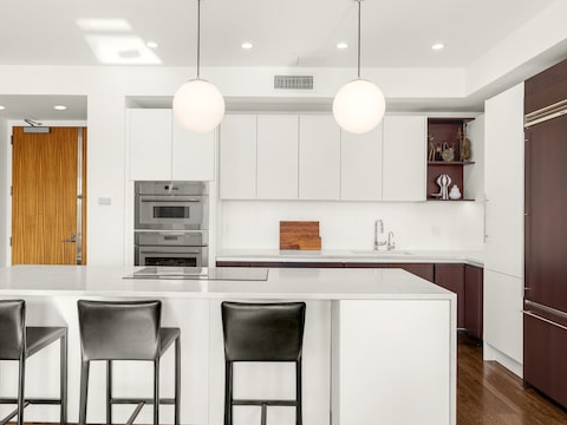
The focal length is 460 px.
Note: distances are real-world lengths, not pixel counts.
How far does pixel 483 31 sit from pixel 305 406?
3.07 metres

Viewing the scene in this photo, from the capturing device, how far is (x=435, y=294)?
2.42 meters

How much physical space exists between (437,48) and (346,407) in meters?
3.06

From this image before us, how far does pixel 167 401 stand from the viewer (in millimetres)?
2583

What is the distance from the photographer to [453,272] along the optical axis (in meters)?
4.71

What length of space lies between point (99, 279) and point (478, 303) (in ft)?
11.5

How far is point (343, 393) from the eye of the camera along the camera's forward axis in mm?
2439

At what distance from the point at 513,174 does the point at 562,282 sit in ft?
3.42

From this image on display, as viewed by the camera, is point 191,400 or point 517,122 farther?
point 517,122

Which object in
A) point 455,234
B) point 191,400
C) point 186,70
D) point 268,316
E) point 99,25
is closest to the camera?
point 268,316

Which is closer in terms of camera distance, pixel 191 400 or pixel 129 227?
pixel 191 400

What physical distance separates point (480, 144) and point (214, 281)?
3495 millimetres

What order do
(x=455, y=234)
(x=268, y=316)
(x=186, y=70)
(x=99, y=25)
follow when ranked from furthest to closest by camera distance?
(x=455, y=234)
(x=186, y=70)
(x=99, y=25)
(x=268, y=316)

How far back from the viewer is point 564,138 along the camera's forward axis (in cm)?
303

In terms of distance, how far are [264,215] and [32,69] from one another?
9.05ft

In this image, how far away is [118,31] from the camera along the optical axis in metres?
3.63

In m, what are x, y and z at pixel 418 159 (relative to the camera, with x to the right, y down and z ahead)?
(1.42, -0.55, 4.93)

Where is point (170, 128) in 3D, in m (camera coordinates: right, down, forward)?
(-1.11, -0.83, 4.53)

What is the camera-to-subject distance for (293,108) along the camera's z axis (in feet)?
16.5

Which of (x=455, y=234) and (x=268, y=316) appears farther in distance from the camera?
(x=455, y=234)

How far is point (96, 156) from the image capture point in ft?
14.7

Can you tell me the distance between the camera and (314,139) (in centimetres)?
487

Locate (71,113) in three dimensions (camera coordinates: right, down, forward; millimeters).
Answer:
(-2418, -1124, 5210)
